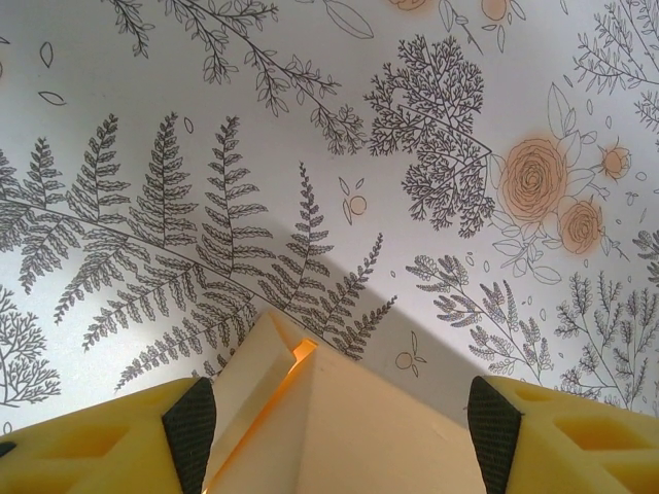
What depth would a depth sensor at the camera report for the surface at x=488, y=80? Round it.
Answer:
17cm
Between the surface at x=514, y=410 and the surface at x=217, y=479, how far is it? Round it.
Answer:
9cm
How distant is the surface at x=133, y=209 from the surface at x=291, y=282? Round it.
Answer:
6cm
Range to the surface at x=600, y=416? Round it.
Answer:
7cm
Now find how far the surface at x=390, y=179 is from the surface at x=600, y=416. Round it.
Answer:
11cm
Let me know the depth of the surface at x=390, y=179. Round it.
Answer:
16cm
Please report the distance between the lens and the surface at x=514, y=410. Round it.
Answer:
7cm
